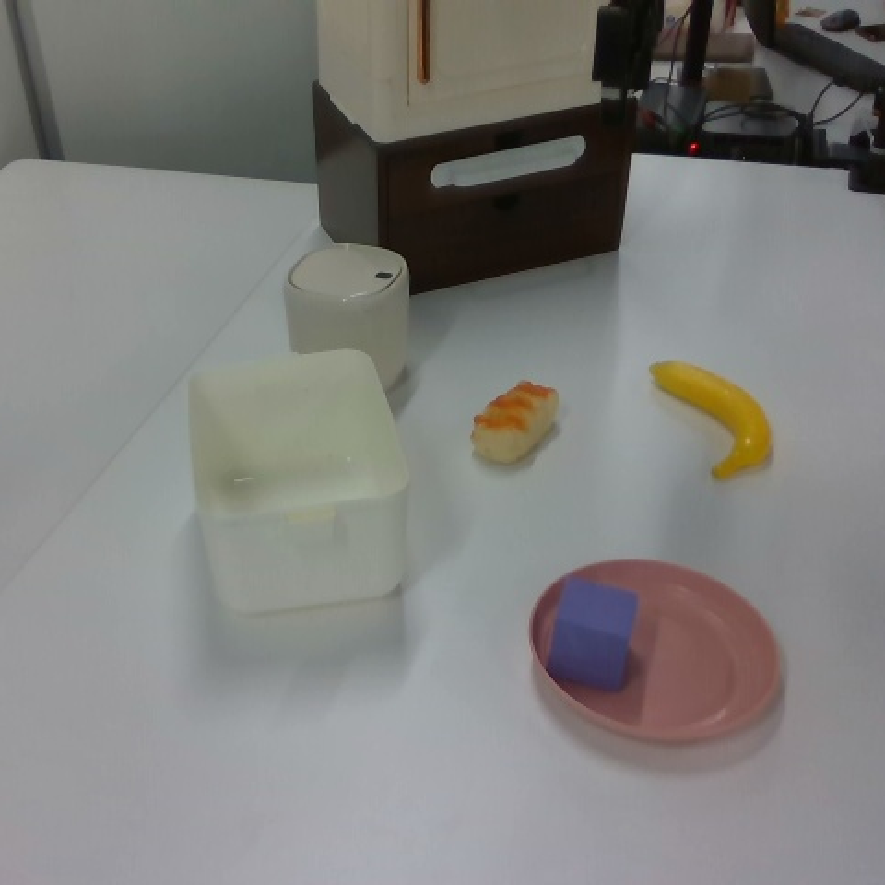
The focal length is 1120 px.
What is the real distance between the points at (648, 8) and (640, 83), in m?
0.106
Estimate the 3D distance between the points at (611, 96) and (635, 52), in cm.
4.0
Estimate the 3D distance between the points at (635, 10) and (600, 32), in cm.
3.9
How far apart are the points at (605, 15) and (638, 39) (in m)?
0.048
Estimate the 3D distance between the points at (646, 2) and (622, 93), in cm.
7.9
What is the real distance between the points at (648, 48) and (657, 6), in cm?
6.3
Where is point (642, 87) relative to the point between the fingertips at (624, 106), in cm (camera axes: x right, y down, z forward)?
2.5, -2.5, 2.7
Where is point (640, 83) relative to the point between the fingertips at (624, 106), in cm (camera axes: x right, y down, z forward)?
2.3, -2.8, 2.6
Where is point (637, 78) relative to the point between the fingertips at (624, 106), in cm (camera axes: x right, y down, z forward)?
1.9, -3.3, 2.4
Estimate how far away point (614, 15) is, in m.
0.918
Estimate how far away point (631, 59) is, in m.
0.956
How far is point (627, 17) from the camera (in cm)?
91.3
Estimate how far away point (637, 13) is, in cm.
94.3
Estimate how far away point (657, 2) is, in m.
0.968
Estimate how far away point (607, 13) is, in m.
0.921
